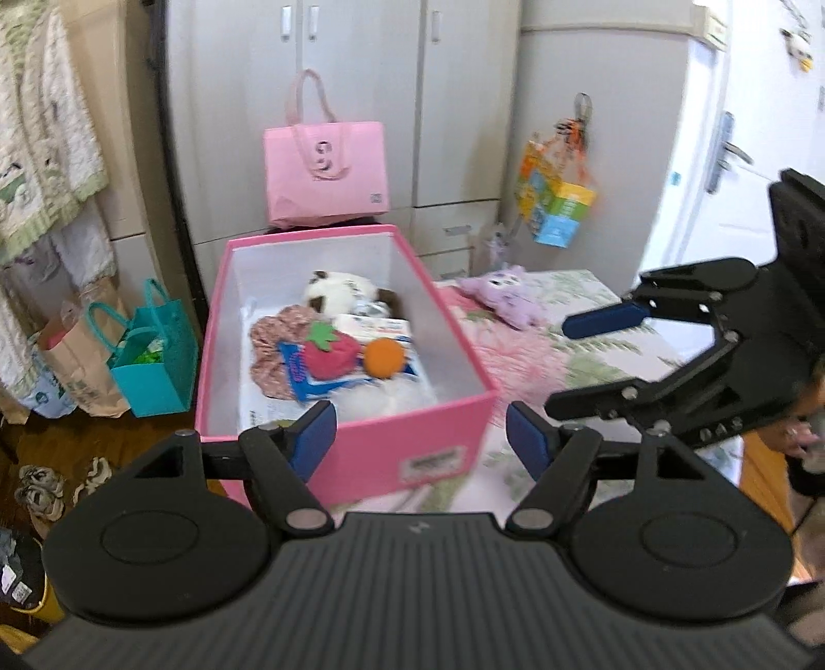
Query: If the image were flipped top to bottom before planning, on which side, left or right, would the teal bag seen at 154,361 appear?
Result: Left.
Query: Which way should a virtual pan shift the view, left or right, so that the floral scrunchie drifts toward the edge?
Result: Right.
